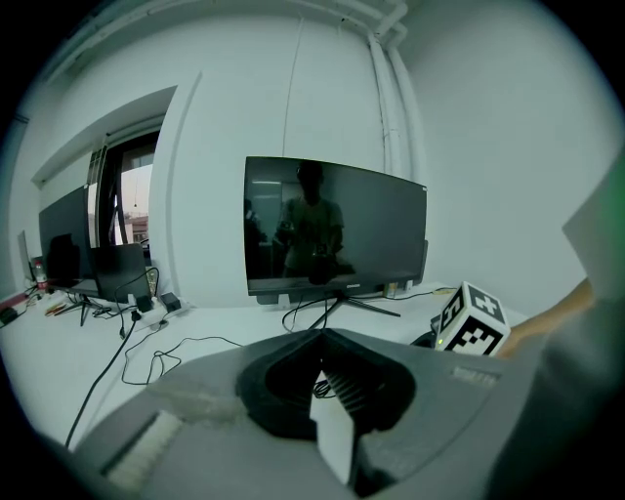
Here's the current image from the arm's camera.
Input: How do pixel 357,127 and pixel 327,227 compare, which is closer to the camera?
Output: Pixel 327,227 is the nearer one.
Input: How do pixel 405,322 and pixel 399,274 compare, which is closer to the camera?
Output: Pixel 405,322 is the nearer one.
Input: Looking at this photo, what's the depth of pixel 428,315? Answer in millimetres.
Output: Looks like 423 mm.
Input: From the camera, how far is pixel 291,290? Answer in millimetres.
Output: It's roughly 395 mm from the lens.
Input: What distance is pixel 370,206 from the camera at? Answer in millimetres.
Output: Looks like 408 mm.
